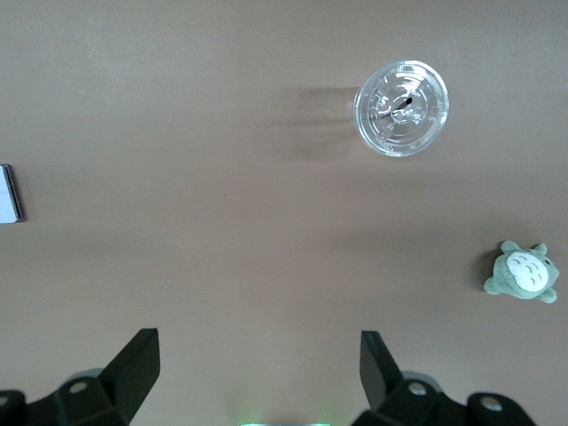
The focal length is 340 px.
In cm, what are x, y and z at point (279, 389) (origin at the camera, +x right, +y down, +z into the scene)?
(-1.3, 33.1, 64.6)

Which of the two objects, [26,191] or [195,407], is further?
[195,407]

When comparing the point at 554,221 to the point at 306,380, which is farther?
the point at 306,380

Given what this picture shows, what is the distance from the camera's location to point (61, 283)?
0.562 m

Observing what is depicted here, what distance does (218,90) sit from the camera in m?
0.480

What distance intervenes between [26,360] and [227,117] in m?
0.562

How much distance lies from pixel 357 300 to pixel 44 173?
1.745 ft

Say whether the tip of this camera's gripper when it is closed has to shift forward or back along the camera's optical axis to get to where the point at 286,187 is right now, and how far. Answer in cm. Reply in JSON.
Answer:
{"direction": "forward", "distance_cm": 36.3}

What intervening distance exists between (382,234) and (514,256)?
0.678 feet

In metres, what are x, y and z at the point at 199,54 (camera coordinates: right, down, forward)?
(-0.119, -0.218, 0.465)

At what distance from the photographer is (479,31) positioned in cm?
46.9

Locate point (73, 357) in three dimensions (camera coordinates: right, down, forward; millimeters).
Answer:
(-381, 255, 608)

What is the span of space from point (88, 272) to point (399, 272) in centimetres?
51.6

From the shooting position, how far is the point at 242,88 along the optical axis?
1.576 feet

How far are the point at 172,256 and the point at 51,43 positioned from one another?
33.9 cm

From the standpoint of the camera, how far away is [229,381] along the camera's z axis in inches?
25.02

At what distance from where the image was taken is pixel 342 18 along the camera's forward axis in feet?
1.505

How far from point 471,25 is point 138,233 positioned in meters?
0.573

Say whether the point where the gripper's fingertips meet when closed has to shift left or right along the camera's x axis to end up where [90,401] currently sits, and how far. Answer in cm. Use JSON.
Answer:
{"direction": "left", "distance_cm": 4.7}

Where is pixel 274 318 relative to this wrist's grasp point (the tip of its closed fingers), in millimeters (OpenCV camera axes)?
(-9, 121, 433)

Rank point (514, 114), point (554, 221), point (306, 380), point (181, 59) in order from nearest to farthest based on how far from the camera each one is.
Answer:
point (181, 59)
point (514, 114)
point (554, 221)
point (306, 380)

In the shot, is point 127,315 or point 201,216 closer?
point 201,216

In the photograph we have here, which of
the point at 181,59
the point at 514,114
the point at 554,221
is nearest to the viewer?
the point at 181,59

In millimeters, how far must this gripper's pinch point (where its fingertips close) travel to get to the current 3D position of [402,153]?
284

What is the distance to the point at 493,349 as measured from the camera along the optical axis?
0.636 metres

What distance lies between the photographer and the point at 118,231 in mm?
538

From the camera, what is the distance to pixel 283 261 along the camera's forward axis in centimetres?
56.4
